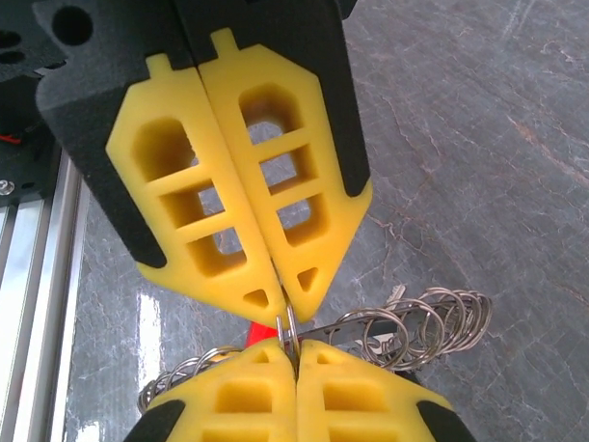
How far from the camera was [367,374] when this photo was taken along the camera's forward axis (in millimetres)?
73

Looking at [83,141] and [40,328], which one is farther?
[40,328]

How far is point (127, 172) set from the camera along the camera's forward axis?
0.07 metres

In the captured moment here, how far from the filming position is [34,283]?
0.29m

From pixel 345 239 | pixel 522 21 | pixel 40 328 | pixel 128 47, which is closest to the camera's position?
pixel 128 47

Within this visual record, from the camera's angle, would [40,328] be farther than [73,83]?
Yes

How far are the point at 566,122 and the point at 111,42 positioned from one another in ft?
1.30

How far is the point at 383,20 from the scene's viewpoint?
43.4 cm

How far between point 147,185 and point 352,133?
0.04 meters

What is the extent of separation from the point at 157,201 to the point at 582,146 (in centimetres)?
37.9

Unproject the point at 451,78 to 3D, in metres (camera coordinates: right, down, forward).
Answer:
(0.159, -0.144, 0.376)

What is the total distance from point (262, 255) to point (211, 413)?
3.3 centimetres

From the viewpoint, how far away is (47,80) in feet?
0.21

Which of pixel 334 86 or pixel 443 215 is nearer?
pixel 334 86

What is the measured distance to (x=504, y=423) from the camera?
221 mm

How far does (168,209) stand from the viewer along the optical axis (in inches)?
3.01

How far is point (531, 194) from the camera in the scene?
0.985ft

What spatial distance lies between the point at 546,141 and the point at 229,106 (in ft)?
1.16

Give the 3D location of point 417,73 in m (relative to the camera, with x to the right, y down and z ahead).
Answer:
(0.127, -0.151, 0.383)

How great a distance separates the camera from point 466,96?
36.2 centimetres

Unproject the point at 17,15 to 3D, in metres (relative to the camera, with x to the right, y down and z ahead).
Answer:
(-0.050, -0.037, 0.068)

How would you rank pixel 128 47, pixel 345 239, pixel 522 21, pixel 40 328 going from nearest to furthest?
pixel 128 47
pixel 345 239
pixel 40 328
pixel 522 21
